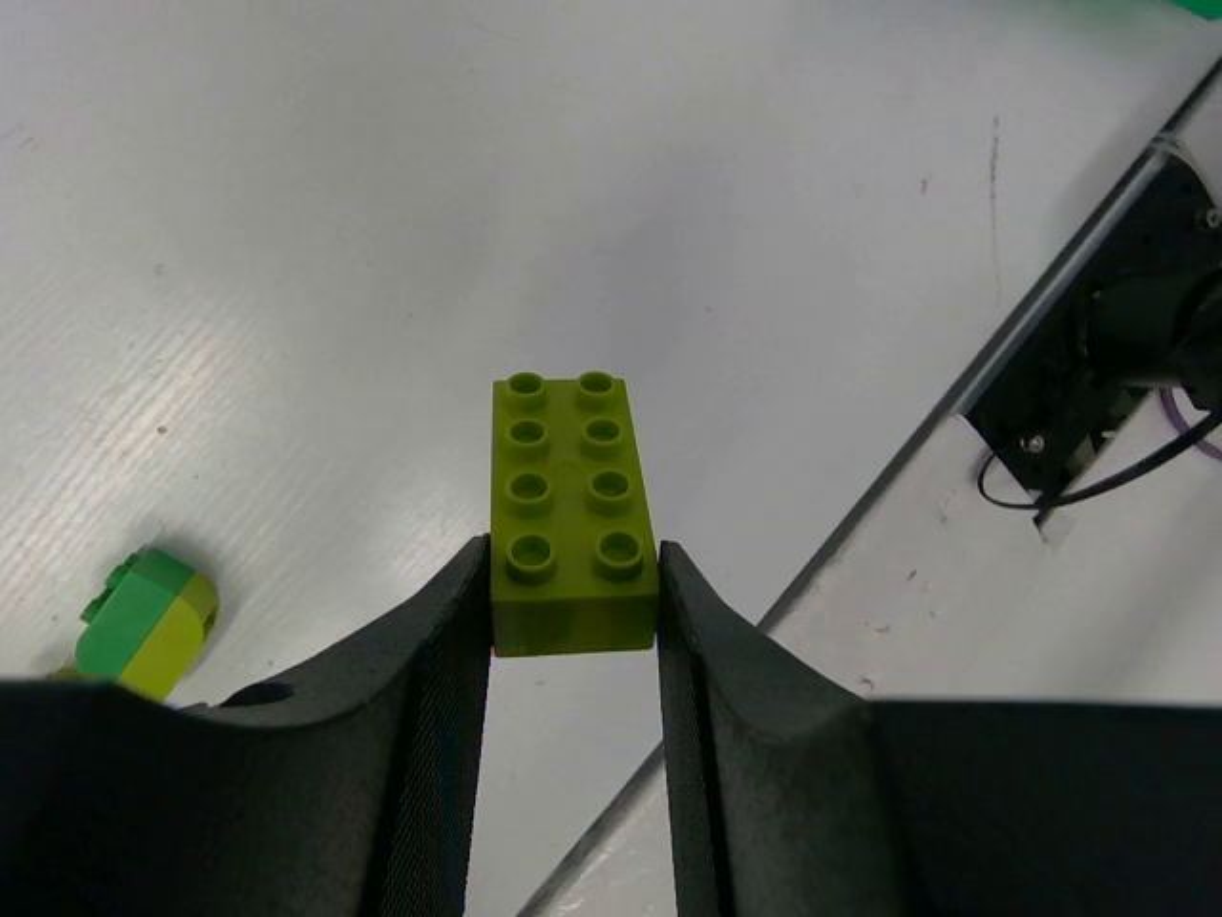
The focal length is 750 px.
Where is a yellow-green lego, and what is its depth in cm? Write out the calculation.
Location: (575, 554)
Opposite edges: (491, 514), (648, 514)
Span in pixels = 648 - 491 = 157 px
Real span ≈ 3.1 cm
Depth = focal length · real span / span in pixels = 750 · 3.1 / 157 = 14.8 cm
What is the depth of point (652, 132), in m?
0.339
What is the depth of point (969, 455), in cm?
41.9
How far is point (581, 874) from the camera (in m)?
0.394
